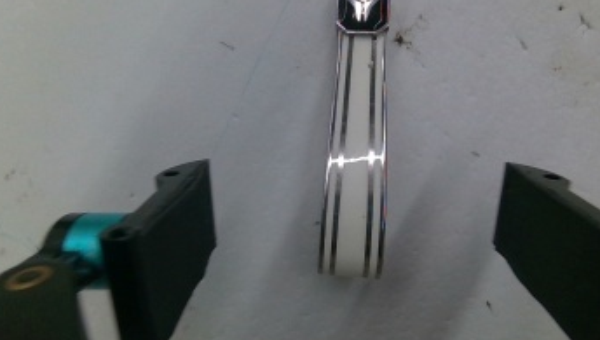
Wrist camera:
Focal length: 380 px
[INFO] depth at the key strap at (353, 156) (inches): 4.3
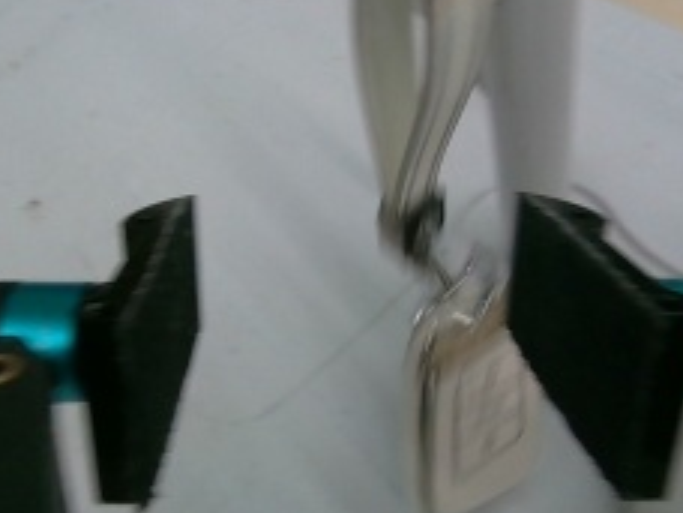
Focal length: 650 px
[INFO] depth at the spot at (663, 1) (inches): 11.6
